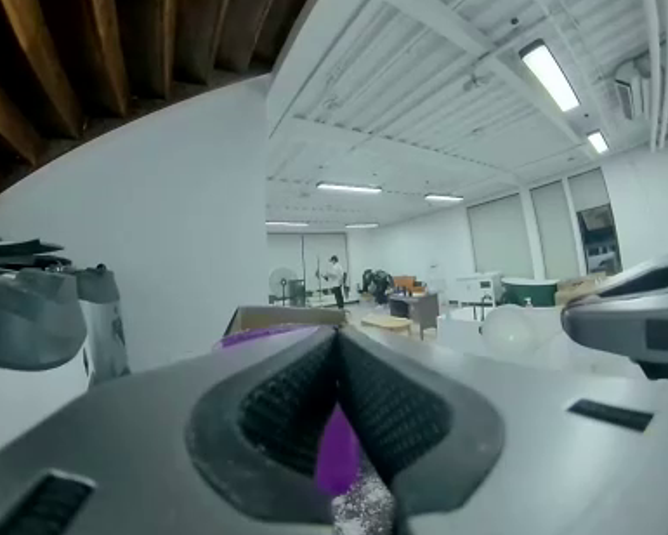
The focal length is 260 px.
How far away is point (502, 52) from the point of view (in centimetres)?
128.8

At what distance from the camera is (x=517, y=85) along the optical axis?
156.0 cm

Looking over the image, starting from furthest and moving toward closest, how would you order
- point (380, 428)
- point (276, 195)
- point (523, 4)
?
point (276, 195) → point (523, 4) → point (380, 428)

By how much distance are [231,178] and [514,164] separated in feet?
15.12

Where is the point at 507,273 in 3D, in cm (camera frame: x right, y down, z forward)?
(343.8, 26.2, 478.2)

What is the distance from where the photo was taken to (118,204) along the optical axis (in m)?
1.12

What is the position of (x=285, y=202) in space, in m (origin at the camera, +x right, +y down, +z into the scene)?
(-0.865, -1.131, 4.478)

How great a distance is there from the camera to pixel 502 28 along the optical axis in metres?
1.15

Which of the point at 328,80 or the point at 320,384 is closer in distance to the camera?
the point at 320,384

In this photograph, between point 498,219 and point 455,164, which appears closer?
point 455,164

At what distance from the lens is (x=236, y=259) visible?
153.1cm

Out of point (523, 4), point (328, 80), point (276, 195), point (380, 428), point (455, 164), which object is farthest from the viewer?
point (276, 195)

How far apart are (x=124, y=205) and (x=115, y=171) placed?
0.653ft

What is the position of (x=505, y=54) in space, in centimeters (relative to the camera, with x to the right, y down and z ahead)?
(134.3, -151.9, 133.8)

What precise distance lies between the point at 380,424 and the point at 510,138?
3971 millimetres

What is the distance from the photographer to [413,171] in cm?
385.9

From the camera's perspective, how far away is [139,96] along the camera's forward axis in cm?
107.3

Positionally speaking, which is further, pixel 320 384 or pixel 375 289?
pixel 375 289

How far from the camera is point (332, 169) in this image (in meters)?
3.70

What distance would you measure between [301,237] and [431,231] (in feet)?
9.14

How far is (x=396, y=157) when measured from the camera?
3.28m

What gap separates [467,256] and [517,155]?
2.27m

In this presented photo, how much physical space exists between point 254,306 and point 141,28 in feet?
4.24
